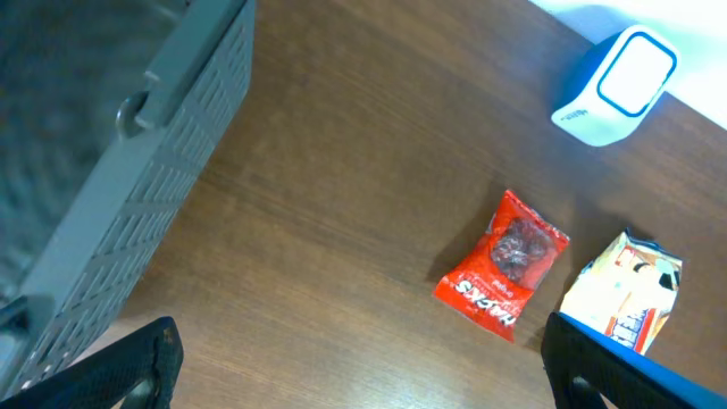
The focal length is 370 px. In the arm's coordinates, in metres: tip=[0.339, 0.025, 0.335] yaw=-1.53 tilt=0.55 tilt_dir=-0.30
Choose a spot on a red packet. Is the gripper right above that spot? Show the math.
Red packet: pixel (489, 288)
Spot straight below the gripper: (303, 250)
Offset right in the picture ~ 0.222 m
Offset up in the picture ~ -0.043 m
Picture right, in the arm's axes = (cos(yaw), sin(yaw)) = (cos(-1.53), sin(-1.53)) = (0.041, -0.999)
Picture up, in the arm's axes = (-sin(yaw), cos(yaw)) = (0.999, 0.041)
Move = offset right * picture right + offset up * picture up = 0.222 * (0.041, -0.999) + (-0.043) * (0.999, 0.041) = (-0.034, -0.224) m
Target = tip + move = (0.339, 0.025) + (-0.034, -0.224) = (0.305, -0.199) m
Distance to move = sqrt((-0.034)**2 + (-0.224)**2) = 0.227 m
Lined up (within 0.02 m)? 0.227 >= 0.02, so no
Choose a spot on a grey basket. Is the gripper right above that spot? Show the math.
Grey basket: pixel (66, 289)
Spot straight below the gripper: (303, 250)
Offset right in the picture ~ -0.106 m
Offset up in the picture ~ 0.001 m
Picture right, in the arm's axes = (cos(yaw), sin(yaw)) = (cos(-1.53), sin(-1.53)) = (0.041, -0.999)
Picture up, in the arm's axes = (-sin(yaw), cos(yaw)) = (0.999, 0.041)
Move = offset right * picture right + offset up * picture up = -0.106 * (0.041, -0.999) + 0.001 * (0.999, 0.041) = (-0.003, 0.106) m
Target = tip + move = (0.339, 0.025) + (-0.003, 0.106) = (0.336, 0.131) m
Distance to move = sqrt((-0.003)**2 + 0.106**2) = 0.106 m
Lined up (within 0.02 m)? 0.106 >= 0.02, so no
